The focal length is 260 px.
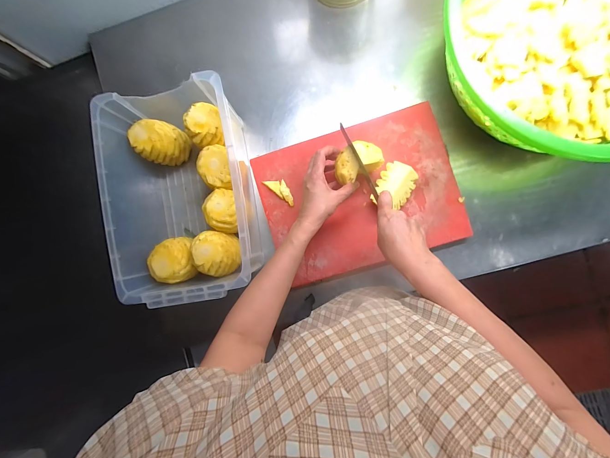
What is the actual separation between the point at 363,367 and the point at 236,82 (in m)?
0.64

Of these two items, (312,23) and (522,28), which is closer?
(522,28)

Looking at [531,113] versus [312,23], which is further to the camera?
[312,23]

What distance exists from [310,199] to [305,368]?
0.28 meters

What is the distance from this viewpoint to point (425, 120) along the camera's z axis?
1.790 feet

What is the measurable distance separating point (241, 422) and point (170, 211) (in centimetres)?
52.8

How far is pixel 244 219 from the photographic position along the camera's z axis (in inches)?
17.75

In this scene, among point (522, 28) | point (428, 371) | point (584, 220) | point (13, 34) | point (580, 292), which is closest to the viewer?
point (428, 371)

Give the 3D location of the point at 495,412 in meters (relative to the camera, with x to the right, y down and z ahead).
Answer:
(0.139, 0.133, 0.192)

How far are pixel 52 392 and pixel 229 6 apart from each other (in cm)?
147.7

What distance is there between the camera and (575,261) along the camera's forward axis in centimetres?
122.1

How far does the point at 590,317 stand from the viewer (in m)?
1.24

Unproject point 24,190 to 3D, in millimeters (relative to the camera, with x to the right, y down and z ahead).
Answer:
(-947, -131, 890)

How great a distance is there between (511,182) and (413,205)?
0.22 m

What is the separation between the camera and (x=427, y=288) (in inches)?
13.93

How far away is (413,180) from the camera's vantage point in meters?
0.53

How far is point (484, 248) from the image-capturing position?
1.822 ft

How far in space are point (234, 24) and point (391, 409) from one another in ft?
2.61

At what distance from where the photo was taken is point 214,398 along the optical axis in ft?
0.80

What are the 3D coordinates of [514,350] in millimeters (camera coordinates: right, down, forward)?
(242, 140, 305)

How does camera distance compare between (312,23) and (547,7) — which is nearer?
(547,7)

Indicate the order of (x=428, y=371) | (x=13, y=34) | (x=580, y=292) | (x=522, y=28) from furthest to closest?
1. (x=580, y=292)
2. (x=13, y=34)
3. (x=522, y=28)
4. (x=428, y=371)

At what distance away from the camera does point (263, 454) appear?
17.6 cm
